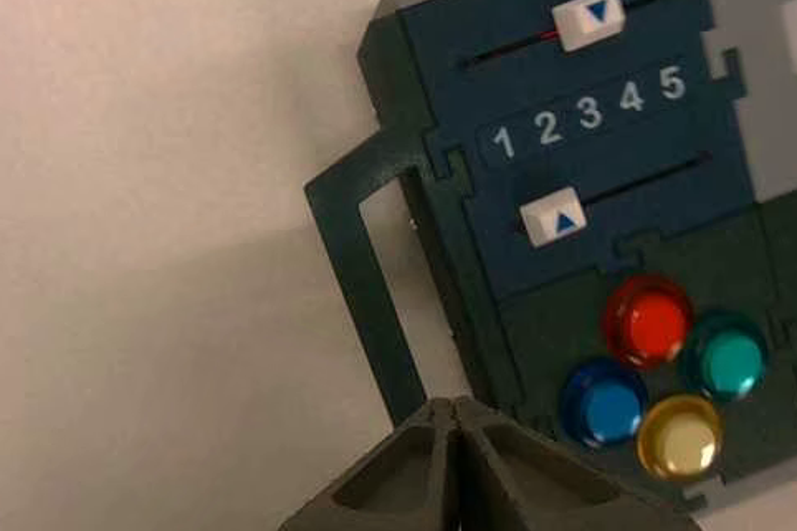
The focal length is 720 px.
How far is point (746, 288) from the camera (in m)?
0.255
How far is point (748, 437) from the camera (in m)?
0.267
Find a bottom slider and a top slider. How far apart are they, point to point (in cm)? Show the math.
Bottom slider: pixel (551, 215), depth ≈ 22.6 cm
Top slider: pixel (586, 15), depth ≈ 21.4 cm
Offset across the image ≈ 5.9 cm
Depth offset = 22.6 − 21.4 = 1.2 cm
Distance = √(offset across the image² + depth offset²) = √(5.9² + 1.2²) = 6.0 cm
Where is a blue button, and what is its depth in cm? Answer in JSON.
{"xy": [604, 404], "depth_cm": 24.8}
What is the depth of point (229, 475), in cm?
33.8
